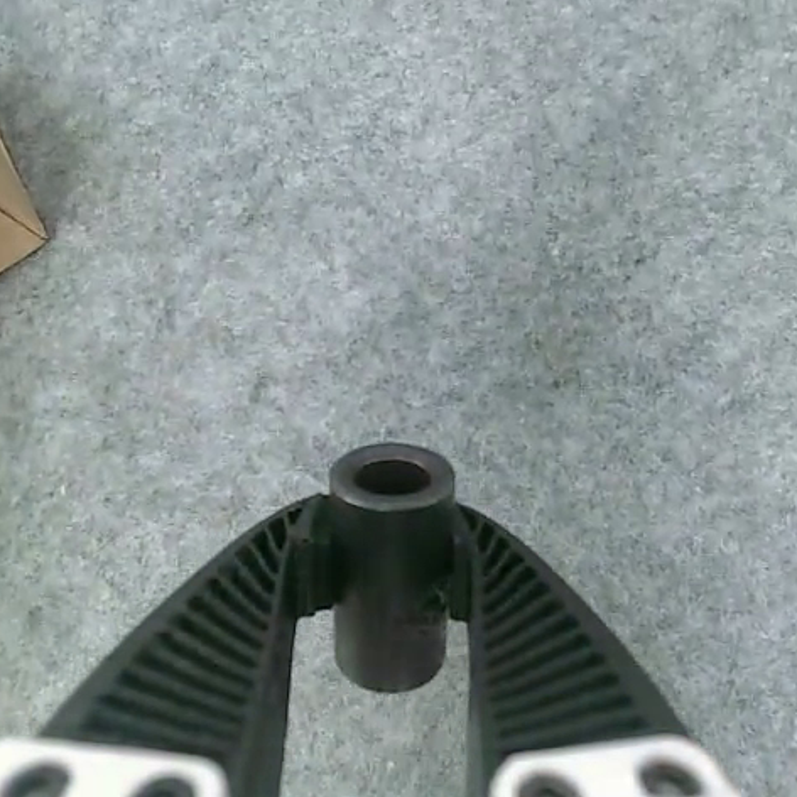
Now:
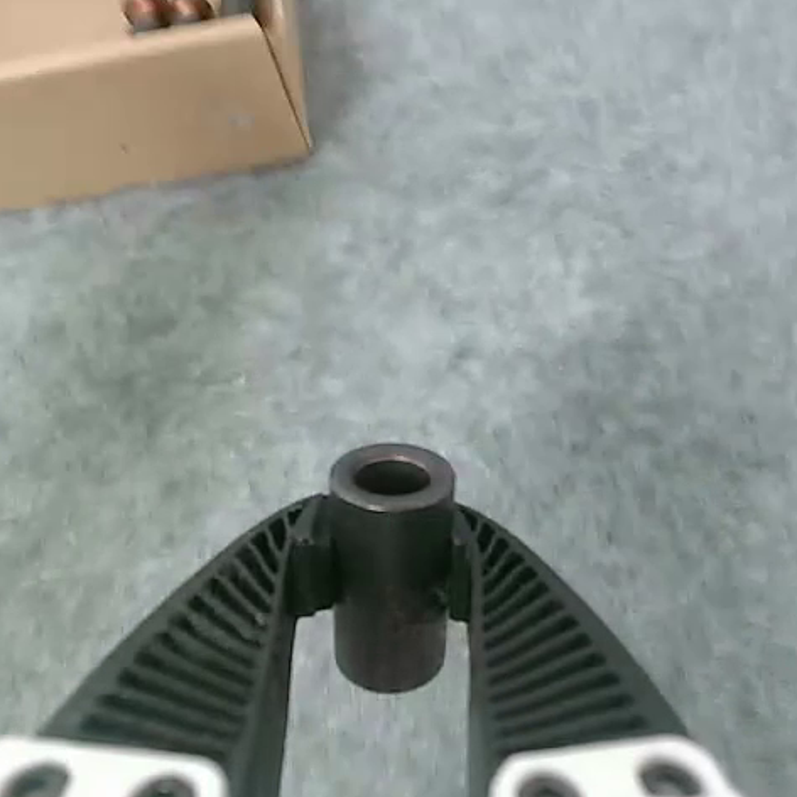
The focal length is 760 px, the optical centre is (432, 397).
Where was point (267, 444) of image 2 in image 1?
[110, 540]
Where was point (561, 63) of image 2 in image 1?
[257, 63]
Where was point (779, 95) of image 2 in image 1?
[467, 25]
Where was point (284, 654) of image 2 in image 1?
on the gripper
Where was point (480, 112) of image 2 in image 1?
[197, 140]
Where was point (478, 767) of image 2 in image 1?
on the gripper
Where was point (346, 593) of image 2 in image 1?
on the gripper
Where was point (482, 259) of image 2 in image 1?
[248, 285]
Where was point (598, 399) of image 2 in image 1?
[398, 379]
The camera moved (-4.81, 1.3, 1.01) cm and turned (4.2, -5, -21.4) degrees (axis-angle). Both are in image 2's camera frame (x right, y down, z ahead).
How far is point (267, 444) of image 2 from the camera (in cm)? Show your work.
In image 1: (110, 540)
Lens distortion: small
Corrected for the turn = (110, 540) rotated by (-4.2, 5, 21.4) degrees = (142, 478)
Shift in x = 142 − 267 = -125 px
Pixels from centre = 142 − 432 = -290 px
Depth = (focal length × move right − pixels from centre × move ahead) ÷ shift = (760 × (-4.81) − (-290) × 1.01) ÷ (-125) = (-3655.6 − (-292.9)) ÷ (-125) = -3362.7 ÷ (-125) = 26.9 cm
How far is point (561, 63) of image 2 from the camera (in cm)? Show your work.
In image 1: (257, 63)
Lens distortion: small
Corrected for the turn = (257, 63) rotated by (-4.2, 5, 21.4) degrees = (446, 102)
Shift in x = 446 − 561 = -115 px
Pixels from centre = 446 − 432 = 14 px
Depth = (focal length × move right − pixels from centre × move ahead) ÷ shift = (760 × (-4.81) − 14 × 1.01) ÷ (-115) = (-3655.6 − 14.14) ÷ (-115) = -3669.74 ÷ (-115) = 31.9 cm
